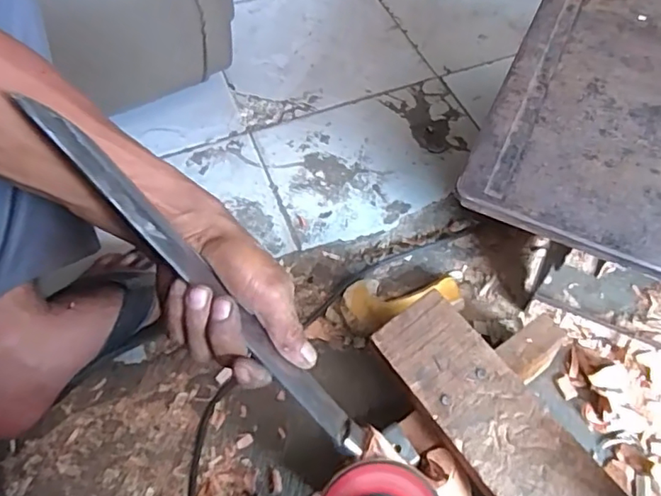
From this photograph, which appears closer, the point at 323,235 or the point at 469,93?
the point at 323,235

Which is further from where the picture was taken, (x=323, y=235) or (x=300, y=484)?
(x=323, y=235)

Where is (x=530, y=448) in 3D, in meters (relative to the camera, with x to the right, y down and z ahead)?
(0.158, 0.155, 0.434)

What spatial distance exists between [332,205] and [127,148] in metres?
0.322

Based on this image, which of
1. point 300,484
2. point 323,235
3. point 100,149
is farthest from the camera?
point 323,235

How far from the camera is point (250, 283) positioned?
38.5 centimetres

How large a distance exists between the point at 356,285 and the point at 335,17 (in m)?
0.502

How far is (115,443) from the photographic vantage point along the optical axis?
0.567 m

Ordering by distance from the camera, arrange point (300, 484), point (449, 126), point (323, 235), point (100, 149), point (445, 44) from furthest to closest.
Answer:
point (445, 44) → point (449, 126) → point (323, 235) → point (300, 484) → point (100, 149)

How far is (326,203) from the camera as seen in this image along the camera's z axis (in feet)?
2.253

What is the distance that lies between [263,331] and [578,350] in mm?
363

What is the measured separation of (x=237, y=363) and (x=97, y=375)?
0.289 metres

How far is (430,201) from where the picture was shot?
0.682 metres

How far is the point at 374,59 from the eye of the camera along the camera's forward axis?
81.7 cm

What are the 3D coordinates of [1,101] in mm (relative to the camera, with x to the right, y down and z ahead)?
(-206, -95, 362)

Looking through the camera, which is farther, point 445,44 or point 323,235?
point 445,44

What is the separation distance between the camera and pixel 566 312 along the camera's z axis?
0.593m

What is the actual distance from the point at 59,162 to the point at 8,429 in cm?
28.9

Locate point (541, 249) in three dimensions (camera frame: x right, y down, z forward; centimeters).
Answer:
(25.8, 0.1, 64.4)

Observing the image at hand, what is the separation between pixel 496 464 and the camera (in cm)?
43.2

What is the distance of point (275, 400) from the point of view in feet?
1.899

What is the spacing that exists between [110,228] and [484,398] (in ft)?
1.044

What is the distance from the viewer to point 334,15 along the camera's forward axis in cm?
87.4
